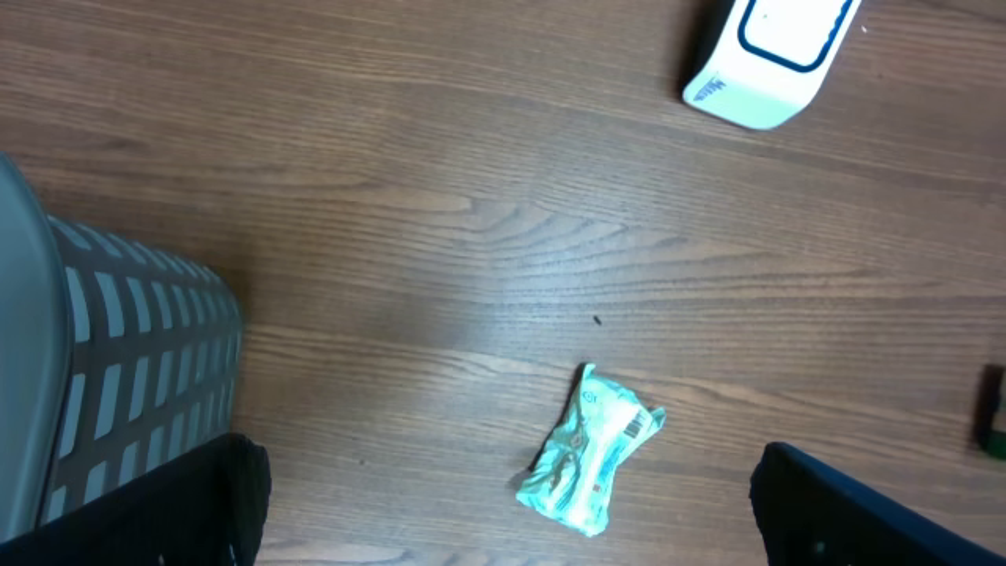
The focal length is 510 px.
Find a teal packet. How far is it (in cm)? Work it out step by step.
Position in the image: (605, 426)
Edge pixels: (557, 519), (627, 388)
Size in pixels = sqrt((627 - 557)**2 + (519 - 388)**2) = 149 px
Actual size ~ 11.2 cm
Depth = focal length * actual size / size in pixels = 510 * 11.2 / 149 = 38.3 cm
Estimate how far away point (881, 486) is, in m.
0.46
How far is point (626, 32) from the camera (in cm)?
43.0
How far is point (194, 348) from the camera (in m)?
0.27
